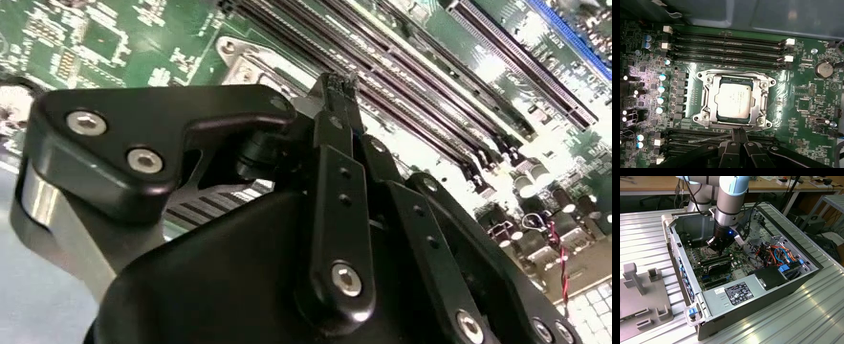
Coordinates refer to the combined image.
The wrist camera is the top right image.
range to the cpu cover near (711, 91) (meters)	0.17
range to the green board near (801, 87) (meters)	0.18
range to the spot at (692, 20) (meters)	0.17
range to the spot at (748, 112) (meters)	0.17
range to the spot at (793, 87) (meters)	0.18
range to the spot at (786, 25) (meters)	0.16
